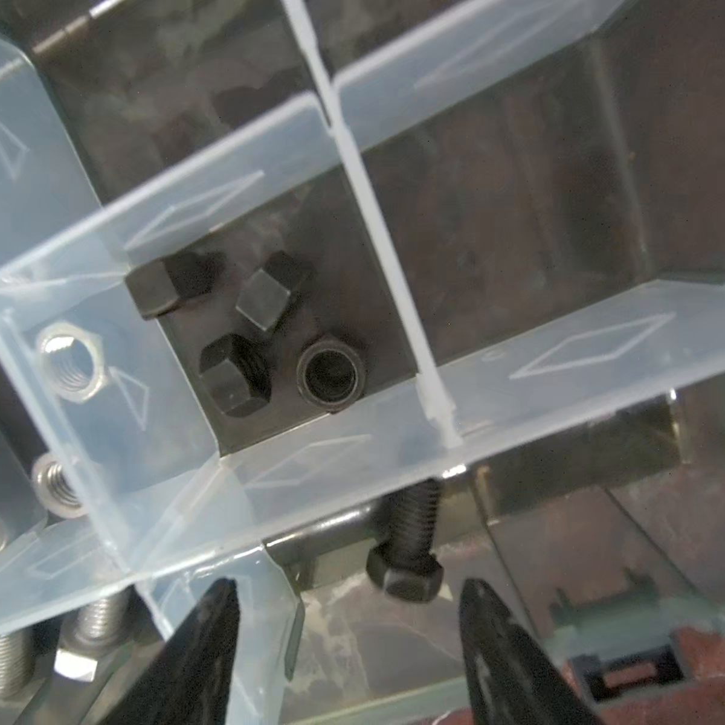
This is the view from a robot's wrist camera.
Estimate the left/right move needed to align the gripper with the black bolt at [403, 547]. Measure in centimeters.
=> Right: 1.7cm.
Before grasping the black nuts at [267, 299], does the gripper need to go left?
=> Yes.
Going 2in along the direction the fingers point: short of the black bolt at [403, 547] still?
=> No.
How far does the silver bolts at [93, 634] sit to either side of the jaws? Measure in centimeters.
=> Left: 9.0cm.
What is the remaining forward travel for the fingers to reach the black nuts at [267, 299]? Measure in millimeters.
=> Around 41mm.
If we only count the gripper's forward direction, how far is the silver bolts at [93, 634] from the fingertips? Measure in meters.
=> Around 0.025m.
